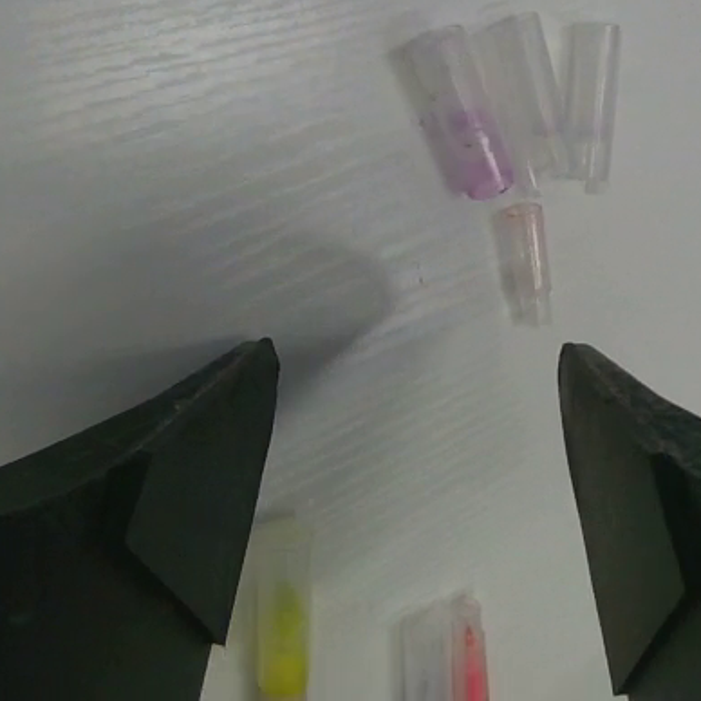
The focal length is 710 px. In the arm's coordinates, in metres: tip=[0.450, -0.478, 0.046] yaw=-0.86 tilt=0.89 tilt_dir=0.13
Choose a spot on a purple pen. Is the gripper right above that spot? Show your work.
Purple pen: pixel (441, 58)
Where the gripper would land: (380, 338)
Gap right in the image ≈ 0.015 m
Gap up in the image ≈ 0.062 m
Image right, in the arm's axes = (cos(yaw), sin(yaw)) = (cos(-0.86), sin(-0.86)) = (0.652, -0.758)
Image up, in the arm's axes = (-sin(yaw), cos(yaw)) = (0.758, 0.652)
Move = gap right × image right + gap up × image up = 0.015 × (0.652, -0.758) + 0.062 × (0.758, 0.652) = (0.057, 0.029) m
Target = tip + move = (0.450, -0.478) + (0.057, 0.029) = (0.507, -0.449) m
Distance to move = √(0.057² + 0.029²) = 0.064 m
Lined up (within 0.02 m)? 0.064 ≥ 0.02, so no
